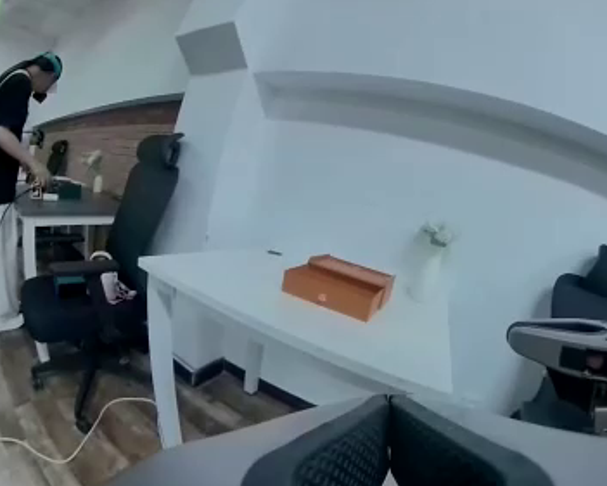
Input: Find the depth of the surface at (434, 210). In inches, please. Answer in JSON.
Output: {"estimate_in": 36.0}
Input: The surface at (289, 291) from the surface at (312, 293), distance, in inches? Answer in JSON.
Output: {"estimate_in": 2.7}
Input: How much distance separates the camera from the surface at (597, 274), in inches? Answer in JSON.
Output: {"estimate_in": 20.3}
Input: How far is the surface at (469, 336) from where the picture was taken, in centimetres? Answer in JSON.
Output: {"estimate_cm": 83.3}
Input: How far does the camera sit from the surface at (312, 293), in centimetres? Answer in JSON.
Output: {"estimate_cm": 66.1}
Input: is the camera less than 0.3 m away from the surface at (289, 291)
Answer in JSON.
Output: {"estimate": false}
